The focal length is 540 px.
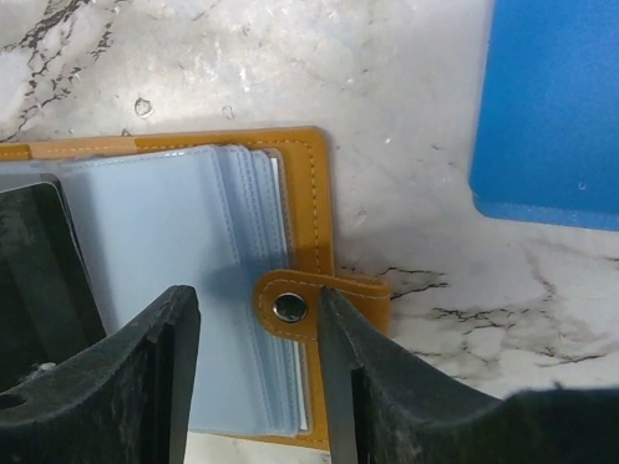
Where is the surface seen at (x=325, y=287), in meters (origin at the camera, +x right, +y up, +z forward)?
(0.004, -0.015, 0.146)

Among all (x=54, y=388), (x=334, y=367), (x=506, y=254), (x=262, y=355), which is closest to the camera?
(x=54, y=388)

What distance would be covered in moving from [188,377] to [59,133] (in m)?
0.094

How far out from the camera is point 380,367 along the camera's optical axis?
0.292ft

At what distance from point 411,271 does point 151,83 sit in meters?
0.093

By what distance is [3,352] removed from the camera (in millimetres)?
159

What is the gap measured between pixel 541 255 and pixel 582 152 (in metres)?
0.028

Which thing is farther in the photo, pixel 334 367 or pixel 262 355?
pixel 262 355

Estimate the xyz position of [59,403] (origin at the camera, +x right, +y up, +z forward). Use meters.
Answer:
(-0.034, -0.023, 0.070)

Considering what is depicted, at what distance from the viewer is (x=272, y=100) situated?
14.7 centimetres

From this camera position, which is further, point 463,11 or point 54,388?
point 463,11

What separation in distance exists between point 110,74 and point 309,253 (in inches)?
3.19

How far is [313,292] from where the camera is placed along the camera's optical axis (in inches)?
5.95

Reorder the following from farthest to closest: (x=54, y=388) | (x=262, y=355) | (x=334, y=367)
(x=262, y=355)
(x=334, y=367)
(x=54, y=388)

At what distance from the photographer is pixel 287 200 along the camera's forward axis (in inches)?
6.01

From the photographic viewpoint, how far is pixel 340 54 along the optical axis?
5.44 inches

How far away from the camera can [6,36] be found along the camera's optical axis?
0.166 metres

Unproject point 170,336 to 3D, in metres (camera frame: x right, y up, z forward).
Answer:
(-0.029, -0.022, 0.111)

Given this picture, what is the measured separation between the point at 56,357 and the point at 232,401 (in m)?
0.058

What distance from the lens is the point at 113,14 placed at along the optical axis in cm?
15.3

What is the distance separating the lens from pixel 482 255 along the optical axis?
144 mm

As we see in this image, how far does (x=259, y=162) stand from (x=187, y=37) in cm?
4.0
